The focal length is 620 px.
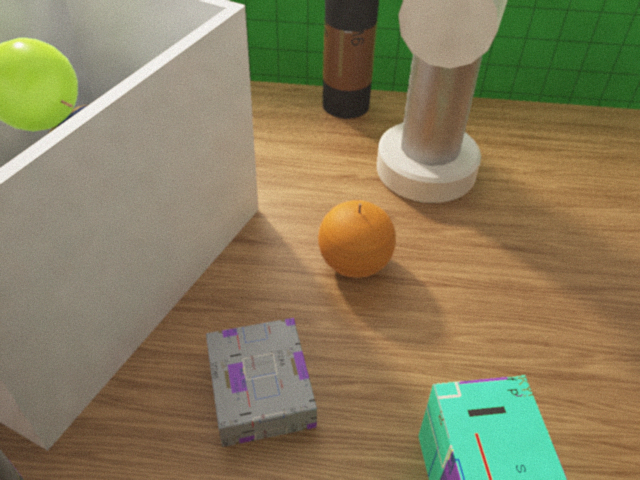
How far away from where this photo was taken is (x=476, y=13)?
50.9 centimetres

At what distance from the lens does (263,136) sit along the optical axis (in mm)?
735

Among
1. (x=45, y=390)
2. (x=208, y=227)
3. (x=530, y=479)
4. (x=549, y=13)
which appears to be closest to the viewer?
(x=530, y=479)

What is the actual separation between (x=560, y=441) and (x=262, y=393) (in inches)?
9.08

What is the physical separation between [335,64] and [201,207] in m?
0.277

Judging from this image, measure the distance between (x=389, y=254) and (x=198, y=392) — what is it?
0.665 ft

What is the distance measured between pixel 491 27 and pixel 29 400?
45.4 centimetres

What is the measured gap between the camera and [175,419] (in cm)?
47.9

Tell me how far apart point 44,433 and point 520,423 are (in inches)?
13.14

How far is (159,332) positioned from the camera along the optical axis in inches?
21.07

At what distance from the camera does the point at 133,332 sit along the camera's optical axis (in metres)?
0.509

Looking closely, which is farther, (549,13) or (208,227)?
(549,13)

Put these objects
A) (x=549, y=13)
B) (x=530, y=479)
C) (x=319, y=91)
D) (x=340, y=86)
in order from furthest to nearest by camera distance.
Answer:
(x=549, y=13) → (x=319, y=91) → (x=340, y=86) → (x=530, y=479)

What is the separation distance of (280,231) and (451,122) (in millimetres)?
201

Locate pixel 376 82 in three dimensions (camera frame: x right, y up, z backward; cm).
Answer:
(9.3, 25.9, -101.6)

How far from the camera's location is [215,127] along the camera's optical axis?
0.513 m

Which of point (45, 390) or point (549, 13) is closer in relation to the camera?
point (45, 390)

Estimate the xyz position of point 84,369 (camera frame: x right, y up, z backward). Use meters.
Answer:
(-0.177, -0.098, -0.465)

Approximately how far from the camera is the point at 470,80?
58.3cm

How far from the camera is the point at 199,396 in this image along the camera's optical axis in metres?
0.493

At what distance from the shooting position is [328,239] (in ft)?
1.800

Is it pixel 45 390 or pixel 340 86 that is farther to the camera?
pixel 340 86

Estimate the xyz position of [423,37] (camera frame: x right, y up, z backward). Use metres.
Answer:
(0.090, 0.177, -0.539)
